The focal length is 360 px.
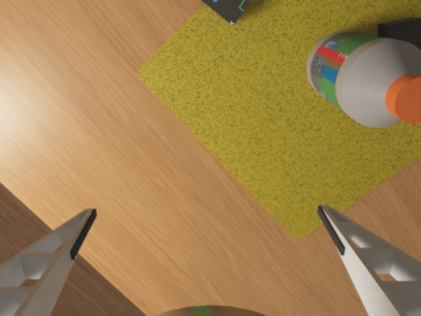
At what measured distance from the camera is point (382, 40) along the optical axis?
0.854ft

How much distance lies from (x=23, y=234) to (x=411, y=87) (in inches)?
54.33

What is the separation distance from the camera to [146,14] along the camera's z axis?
0.341 meters

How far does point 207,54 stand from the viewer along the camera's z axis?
0.354 m

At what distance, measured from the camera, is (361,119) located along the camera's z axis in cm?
27.3

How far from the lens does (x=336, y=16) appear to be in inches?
13.50

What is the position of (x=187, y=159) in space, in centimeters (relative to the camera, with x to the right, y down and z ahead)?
(-2.6, 0.2, 40.1)

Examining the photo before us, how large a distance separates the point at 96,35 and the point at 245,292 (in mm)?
360

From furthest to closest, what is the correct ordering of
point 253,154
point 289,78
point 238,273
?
point 238,273 → point 253,154 → point 289,78

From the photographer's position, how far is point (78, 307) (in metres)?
1.440

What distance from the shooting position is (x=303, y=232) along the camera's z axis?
0.440 metres

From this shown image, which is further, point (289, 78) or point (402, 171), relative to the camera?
point (402, 171)

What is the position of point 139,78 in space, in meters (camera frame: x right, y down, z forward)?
(-0.073, -0.081, 0.364)

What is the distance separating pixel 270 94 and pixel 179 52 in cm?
10.1

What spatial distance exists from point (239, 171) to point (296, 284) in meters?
0.185

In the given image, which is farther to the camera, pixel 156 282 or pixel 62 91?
pixel 156 282

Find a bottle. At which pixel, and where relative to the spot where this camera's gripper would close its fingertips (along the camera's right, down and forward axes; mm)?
[374,78], offset (114, -81, 69)

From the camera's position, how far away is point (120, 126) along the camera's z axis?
0.384 meters
